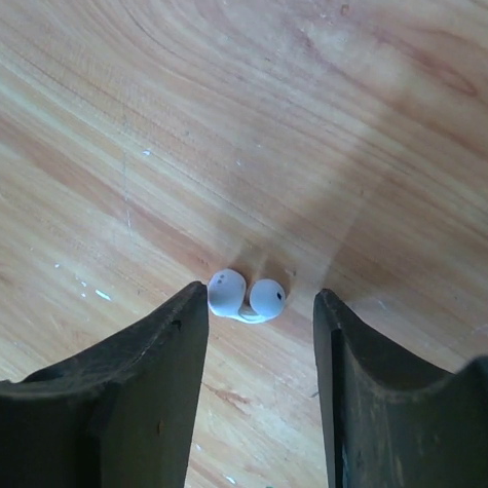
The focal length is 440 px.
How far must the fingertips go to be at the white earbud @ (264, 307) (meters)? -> roughly 0.007 meters
